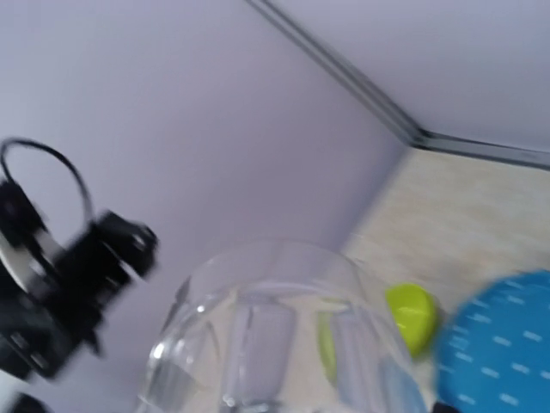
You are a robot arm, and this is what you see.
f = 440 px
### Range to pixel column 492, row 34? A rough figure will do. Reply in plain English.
About 18 in from the camera.

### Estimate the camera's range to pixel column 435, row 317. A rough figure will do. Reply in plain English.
Approximately 20 in.

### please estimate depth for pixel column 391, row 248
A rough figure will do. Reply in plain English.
It's roughly 30 in from the lens.

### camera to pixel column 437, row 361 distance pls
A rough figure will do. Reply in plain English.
Maybe 18 in.

